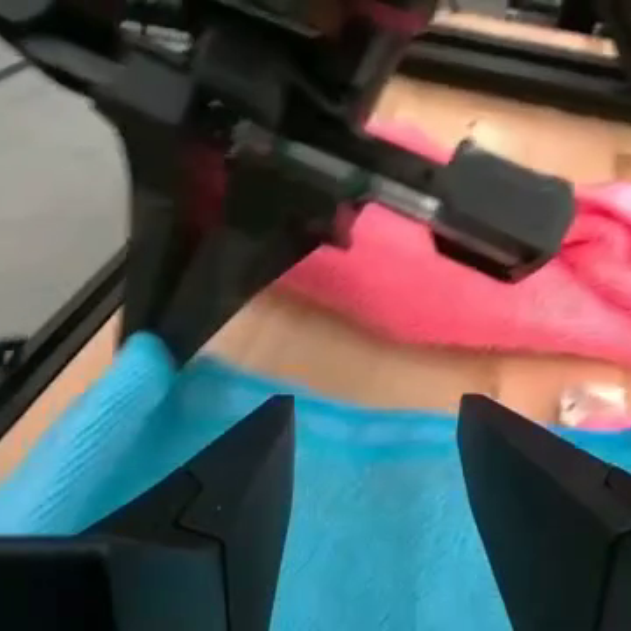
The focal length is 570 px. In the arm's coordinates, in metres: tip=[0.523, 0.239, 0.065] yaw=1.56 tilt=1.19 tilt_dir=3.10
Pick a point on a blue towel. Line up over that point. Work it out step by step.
Blue towel: at (384, 561)
Spot straight below the gripper: (352, 577)
Gap right in the picture: about 0.009 m
Gap up in the picture: about 0.004 m
Picture right, in the arm's axes = (cos(yaw), sin(yaw)) = (cos(1.56), sin(1.56)) = (0.011, 1.000)
Picture up, in the arm's axes = (-sin(yaw), cos(yaw)) = (-1.000, 0.011)
Move = gap right * picture right + gap up * picture up = 0.009 * (0.011, 1.000) + 0.004 * (-1.000, 0.011) = (-0.004, 0.009) m
Goal = tip + move = (0.523, 0.239) + (-0.004, 0.009) = (0.519, 0.248) m
Distance to move = sqrt((-0.004)^2 + 0.009^2) = 0.010 m
Lined up before moving (within 0.02 m)? 0.010 < 0.02, so yes
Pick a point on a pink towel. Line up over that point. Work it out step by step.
Pink towel: at (614, 305)
Spot straight below the gripper: (352, 577)
Gap right in the picture: about 0.105 m
Gap up in the picture: about 0.103 m
Picture right, in the arm's axes = (cos(yaw), sin(yaw)) = (cos(1.56), sin(1.56)) = (0.011, 1.000)
Picture up, in the arm's axes = (-sin(yaw), cos(yaw)) = (-1.000, 0.011)
Move = gap right * picture right + gap up * picture up = 0.105 * (0.011, 1.000) + 0.103 * (-1.000, 0.011) = (-0.102, 0.106) m
Goal = tip + move = (0.523, 0.239) + (-0.102, 0.106) = (0.421, 0.345) m
Distance to move = sqrt((-0.102)^2 + 0.106^2) = 0.147 m
Lined up before moving (within 0.02 m)? 0.147 >= 0.02, so no
